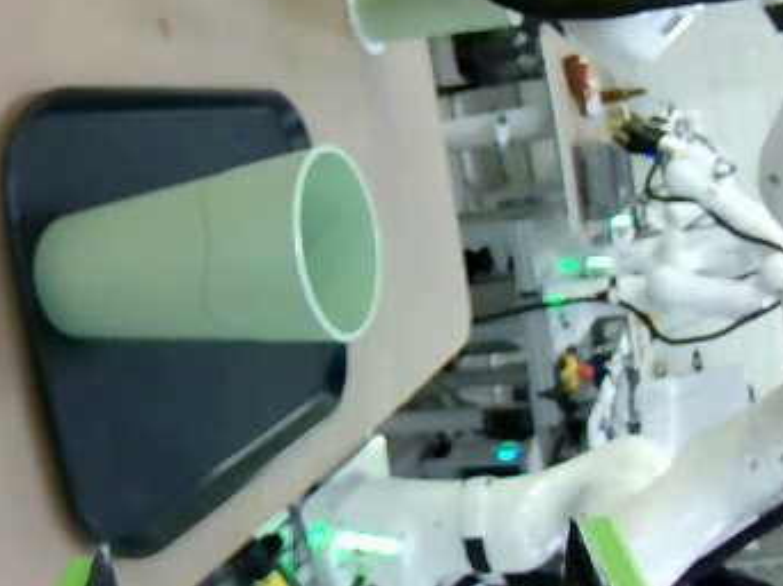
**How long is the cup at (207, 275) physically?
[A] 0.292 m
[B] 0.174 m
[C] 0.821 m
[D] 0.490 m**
[B]

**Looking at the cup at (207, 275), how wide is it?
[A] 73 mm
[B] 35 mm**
[A]

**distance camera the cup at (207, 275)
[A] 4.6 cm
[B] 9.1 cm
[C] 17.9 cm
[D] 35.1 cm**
[D]

